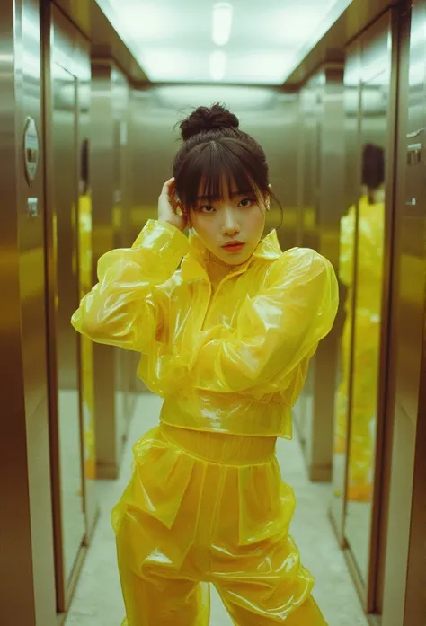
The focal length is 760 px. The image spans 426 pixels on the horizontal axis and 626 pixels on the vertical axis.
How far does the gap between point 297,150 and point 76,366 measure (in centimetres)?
190

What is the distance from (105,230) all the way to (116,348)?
1.98 ft

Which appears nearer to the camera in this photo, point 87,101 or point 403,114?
point 403,114

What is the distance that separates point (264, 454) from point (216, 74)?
263 centimetres

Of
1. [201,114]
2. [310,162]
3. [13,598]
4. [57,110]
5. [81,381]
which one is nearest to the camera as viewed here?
[201,114]

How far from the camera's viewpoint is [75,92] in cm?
277

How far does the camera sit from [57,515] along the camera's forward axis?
8.27ft

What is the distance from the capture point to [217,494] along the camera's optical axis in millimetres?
1710

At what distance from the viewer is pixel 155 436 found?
6.05 ft

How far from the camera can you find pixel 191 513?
68.3 inches

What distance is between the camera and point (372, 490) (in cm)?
260

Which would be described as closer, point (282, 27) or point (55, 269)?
point (55, 269)

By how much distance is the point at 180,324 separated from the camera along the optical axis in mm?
1764

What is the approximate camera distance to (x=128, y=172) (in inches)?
164

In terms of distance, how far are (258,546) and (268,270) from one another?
0.64m

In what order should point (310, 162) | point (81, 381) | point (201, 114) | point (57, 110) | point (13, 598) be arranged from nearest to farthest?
point (201, 114) < point (13, 598) < point (57, 110) < point (81, 381) < point (310, 162)

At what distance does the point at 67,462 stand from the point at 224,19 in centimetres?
171

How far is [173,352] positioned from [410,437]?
2.51 ft

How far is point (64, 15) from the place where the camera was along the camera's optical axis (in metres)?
2.52

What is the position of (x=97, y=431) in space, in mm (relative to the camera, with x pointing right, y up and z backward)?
(-580, -596, -3801)

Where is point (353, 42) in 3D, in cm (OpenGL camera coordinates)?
(54, 104, -290)

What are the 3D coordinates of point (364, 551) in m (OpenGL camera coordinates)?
(0.56, -0.89, -2.81)
